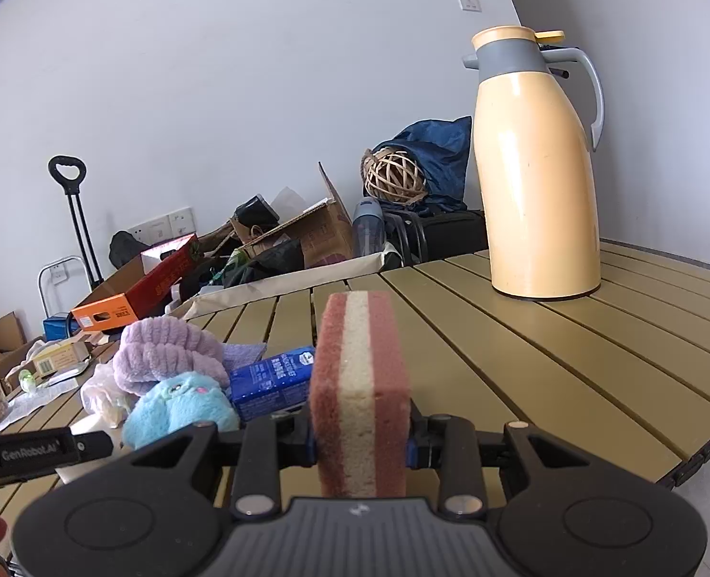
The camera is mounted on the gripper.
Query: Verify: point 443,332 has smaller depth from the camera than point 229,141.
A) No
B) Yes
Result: B
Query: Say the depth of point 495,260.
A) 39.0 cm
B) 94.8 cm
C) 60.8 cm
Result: A
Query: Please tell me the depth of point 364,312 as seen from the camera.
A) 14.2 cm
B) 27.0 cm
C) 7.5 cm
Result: A
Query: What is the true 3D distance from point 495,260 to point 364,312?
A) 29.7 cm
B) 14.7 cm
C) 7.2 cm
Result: A
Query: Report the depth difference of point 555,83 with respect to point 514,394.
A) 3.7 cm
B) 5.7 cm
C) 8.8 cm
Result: C
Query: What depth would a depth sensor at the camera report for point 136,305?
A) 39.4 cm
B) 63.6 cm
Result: B
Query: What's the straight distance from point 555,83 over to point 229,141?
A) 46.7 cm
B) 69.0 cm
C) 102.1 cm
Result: C
